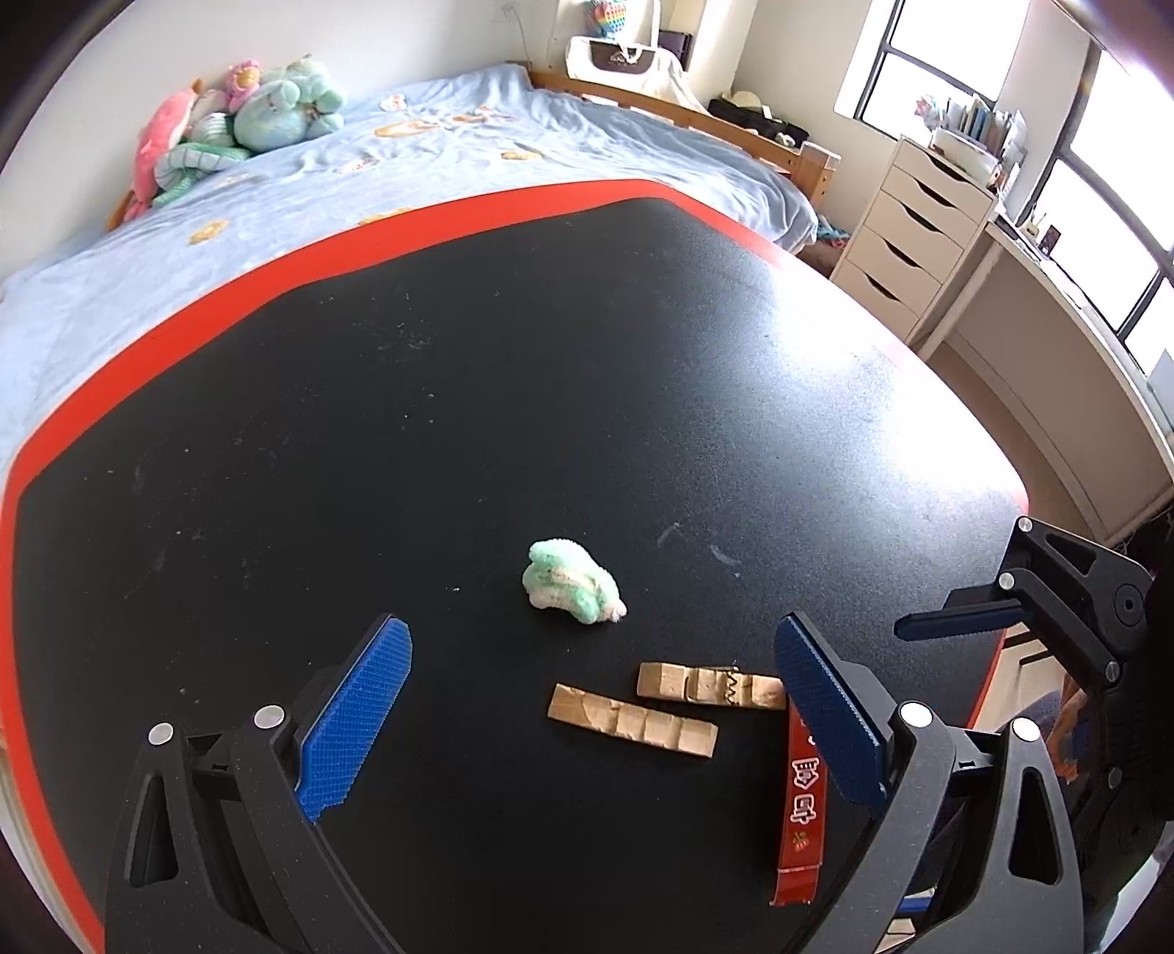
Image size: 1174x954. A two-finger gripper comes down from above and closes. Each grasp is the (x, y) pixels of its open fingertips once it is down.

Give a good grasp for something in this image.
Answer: [[555, 649], [597, 534]]

